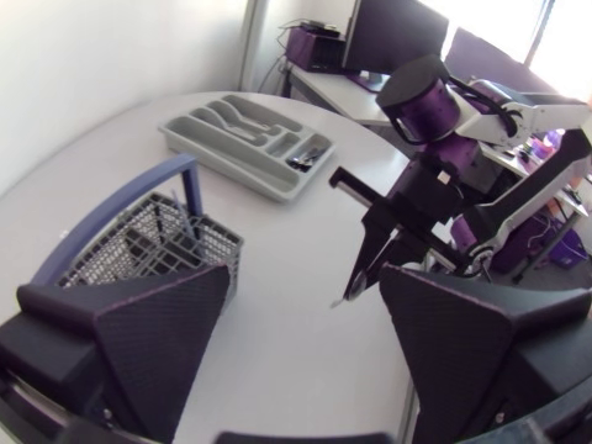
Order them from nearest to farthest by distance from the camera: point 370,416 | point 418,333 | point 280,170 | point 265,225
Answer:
point 418,333 → point 370,416 → point 265,225 → point 280,170

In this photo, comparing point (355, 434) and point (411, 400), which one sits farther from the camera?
point (411, 400)

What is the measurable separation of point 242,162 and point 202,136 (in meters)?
0.124

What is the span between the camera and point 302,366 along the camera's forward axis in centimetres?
33.8

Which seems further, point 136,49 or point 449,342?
point 136,49

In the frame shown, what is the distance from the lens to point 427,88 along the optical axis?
0.193 m

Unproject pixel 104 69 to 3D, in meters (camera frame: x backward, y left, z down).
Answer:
(-0.545, 0.531, -0.401)

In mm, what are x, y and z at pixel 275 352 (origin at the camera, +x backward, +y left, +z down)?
(-347, 28, 175)

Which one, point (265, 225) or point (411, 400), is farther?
point (265, 225)

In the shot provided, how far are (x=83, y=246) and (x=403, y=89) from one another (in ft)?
0.947

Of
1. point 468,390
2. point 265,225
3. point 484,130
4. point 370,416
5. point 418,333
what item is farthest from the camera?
point 265,225

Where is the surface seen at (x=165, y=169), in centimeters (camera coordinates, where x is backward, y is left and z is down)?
(-23.3, 11.9, -4.6)

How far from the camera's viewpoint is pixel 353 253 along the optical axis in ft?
1.629

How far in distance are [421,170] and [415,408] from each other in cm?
30.5

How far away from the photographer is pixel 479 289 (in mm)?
60

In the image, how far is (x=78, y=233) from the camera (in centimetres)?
16.0

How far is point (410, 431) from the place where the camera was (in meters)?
0.261

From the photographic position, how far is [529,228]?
48.37 inches

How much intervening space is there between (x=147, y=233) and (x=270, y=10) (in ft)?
4.609

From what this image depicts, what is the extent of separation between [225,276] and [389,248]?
17.8 centimetres

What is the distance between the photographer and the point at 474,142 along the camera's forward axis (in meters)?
0.219

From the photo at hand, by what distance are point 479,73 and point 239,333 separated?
1.838 meters

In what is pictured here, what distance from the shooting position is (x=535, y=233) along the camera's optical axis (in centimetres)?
122.4
